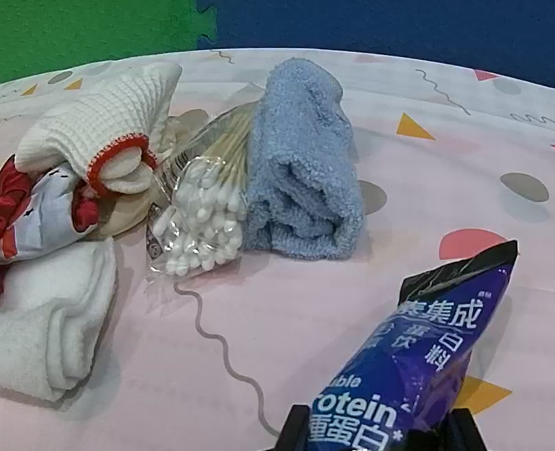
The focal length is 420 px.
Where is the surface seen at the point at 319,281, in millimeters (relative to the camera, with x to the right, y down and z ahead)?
(17, 22, 167)

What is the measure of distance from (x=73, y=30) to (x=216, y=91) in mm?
285

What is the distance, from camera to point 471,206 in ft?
0.662

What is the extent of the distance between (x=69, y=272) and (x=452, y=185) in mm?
193

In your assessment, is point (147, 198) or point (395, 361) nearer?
point (395, 361)

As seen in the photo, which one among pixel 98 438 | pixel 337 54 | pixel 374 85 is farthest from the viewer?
pixel 337 54

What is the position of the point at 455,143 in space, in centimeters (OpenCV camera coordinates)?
(11.3, -5.7, 25.7)

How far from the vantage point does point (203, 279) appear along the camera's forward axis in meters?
0.173

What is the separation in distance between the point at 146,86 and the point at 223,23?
265 mm

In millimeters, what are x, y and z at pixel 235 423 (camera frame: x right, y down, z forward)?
(-15, 61, 123)

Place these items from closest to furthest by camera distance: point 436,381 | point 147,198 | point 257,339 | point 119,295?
point 436,381, point 257,339, point 119,295, point 147,198

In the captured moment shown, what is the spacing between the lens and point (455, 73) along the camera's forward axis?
35.8cm

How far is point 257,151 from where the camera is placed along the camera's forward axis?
0.562ft

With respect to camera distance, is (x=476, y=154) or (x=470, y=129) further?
(x=470, y=129)

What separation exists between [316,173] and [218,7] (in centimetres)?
35.2

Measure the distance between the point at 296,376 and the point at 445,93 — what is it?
0.283m

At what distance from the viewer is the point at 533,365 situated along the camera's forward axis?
0.127m

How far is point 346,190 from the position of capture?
162 millimetres

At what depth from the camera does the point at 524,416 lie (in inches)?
4.41

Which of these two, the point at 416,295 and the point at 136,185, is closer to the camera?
the point at 416,295

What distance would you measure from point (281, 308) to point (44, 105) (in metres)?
0.360

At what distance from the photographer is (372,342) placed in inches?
4.49

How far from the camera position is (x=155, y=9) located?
0.429 m
